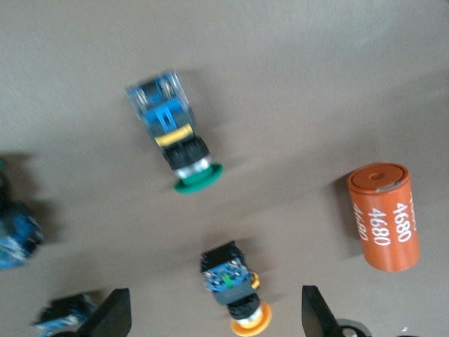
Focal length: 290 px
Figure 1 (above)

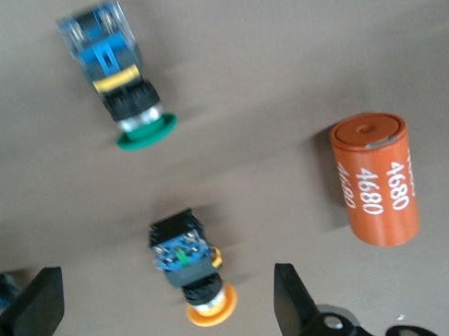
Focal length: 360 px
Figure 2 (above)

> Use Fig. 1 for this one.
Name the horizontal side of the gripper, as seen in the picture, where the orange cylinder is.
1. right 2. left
1
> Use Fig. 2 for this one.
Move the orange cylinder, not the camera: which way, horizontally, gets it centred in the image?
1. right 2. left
2
